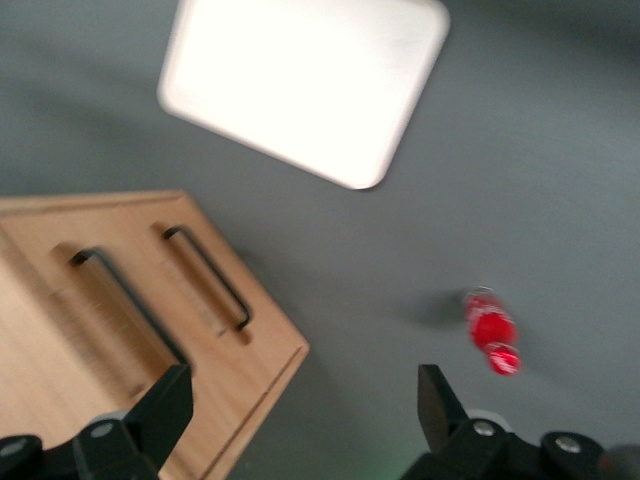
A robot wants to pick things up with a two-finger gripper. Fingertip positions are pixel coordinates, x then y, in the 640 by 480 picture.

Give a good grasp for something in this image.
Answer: [[474, 354], [519, 339]]

